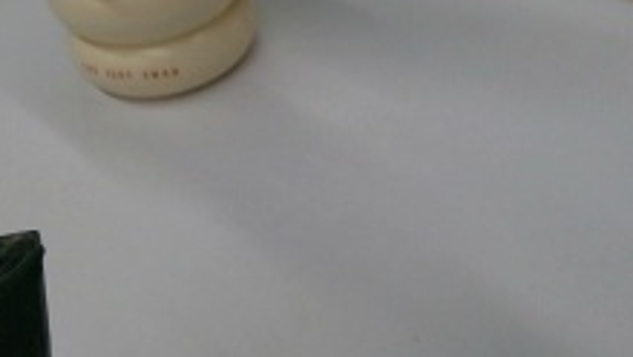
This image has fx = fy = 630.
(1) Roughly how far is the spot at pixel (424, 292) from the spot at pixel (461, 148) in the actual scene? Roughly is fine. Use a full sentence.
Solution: The estimated distance from the spot at pixel (461, 148) to the spot at pixel (424, 292) is 8 cm.
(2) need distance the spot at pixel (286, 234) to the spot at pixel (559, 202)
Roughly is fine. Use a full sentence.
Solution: A string stretched from the spot at pixel (286, 234) to the spot at pixel (559, 202) would measure 11 cm.
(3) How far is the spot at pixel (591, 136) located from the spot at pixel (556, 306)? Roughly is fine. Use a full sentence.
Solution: Taking depth into account, the spot at pixel (591, 136) and the spot at pixel (556, 306) are 9 cm apart.
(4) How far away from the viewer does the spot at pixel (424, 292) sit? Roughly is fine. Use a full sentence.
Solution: The distance between the lens and the spot at pixel (424, 292) is 23 cm.
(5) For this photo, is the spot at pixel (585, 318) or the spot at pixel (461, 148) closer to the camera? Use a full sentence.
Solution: Depth-wise, of the spot at pixel (585, 318) and the spot at pixel (461, 148), the nearer is the spot at pixel (585, 318).
